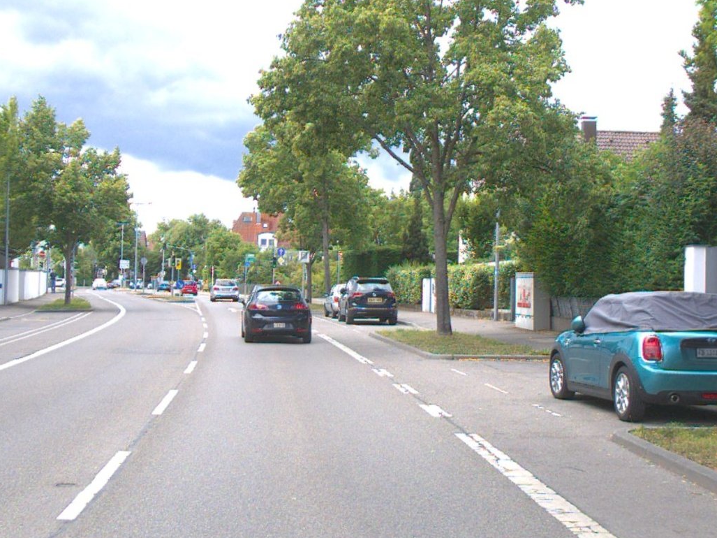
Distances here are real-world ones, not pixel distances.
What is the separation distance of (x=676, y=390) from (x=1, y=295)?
4359cm

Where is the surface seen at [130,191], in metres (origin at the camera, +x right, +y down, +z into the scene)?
(-10.92, -3.55, 53.56)

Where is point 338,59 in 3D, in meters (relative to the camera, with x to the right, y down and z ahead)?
(-0.45, -4.47, 25.34)

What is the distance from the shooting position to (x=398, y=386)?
1689 cm

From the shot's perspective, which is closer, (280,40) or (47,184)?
(280,40)

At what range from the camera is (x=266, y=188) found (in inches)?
2323

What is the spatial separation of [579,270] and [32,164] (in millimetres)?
31812

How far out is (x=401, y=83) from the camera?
26.5m

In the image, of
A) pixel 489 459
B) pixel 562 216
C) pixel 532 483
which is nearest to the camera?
pixel 532 483

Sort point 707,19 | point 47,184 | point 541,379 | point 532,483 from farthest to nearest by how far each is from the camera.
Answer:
point 47,184, point 541,379, point 707,19, point 532,483

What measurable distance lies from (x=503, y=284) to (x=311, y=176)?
13.9 metres

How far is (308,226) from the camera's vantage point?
2192 inches

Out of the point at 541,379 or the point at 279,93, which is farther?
the point at 279,93

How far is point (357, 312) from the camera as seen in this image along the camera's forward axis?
1590 inches

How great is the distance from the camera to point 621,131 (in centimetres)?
6476

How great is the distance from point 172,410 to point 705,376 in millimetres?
6197

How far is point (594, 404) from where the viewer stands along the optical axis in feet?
47.8

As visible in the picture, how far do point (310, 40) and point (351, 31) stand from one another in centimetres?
278

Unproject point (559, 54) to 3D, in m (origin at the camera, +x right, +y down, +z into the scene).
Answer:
(4.54, -4.63, 25.77)

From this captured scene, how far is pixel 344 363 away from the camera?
21.6 meters

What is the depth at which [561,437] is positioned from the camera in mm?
11517

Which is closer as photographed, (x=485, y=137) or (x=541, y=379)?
(x=541, y=379)

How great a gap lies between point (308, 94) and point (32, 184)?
102 ft
